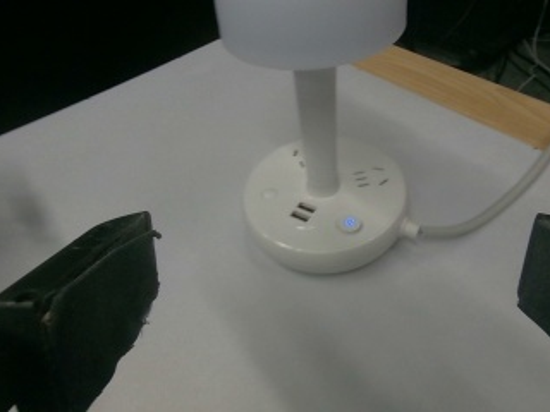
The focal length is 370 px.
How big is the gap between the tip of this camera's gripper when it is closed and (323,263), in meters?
0.124

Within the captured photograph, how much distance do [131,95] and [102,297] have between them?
42.1 centimetres

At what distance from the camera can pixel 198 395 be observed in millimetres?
212

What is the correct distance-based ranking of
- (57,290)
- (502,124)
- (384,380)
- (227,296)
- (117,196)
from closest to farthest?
(57,290) < (384,380) < (227,296) < (117,196) < (502,124)

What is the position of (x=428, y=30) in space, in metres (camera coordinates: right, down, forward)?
(0.647, -0.740, 1.521)

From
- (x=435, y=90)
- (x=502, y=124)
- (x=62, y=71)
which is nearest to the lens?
(x=502, y=124)

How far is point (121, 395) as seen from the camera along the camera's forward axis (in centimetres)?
21.9

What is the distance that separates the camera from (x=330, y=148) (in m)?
0.229

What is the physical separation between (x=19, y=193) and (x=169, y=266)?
0.596 feet

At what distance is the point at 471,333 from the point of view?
0.687ft

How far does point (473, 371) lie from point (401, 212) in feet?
0.328

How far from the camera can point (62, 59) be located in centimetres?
48.0

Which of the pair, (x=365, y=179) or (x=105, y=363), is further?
(x=365, y=179)

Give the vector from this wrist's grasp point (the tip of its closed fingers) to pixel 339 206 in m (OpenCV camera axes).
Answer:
(0.027, -0.006, 0.136)

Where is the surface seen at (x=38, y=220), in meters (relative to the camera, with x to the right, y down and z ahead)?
(-0.197, 0.012, 0.324)

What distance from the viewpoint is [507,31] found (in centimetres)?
150.0

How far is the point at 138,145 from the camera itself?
0.376 m

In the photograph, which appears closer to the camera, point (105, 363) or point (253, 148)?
point (105, 363)

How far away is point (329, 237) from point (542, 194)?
171mm

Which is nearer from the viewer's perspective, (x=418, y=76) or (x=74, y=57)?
(x=418, y=76)

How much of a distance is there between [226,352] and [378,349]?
90mm

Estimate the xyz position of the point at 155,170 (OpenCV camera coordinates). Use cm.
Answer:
(-10.7, -3.2, 34.6)

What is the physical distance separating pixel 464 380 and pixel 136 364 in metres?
0.188

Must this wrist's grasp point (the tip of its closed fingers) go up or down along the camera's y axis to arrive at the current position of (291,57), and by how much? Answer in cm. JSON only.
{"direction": "up", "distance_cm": 6.7}

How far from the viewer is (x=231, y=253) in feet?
0.896

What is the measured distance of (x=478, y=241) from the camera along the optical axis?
0.815 ft

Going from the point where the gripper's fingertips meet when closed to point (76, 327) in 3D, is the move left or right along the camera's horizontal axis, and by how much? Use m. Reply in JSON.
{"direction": "left", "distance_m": 0.048}
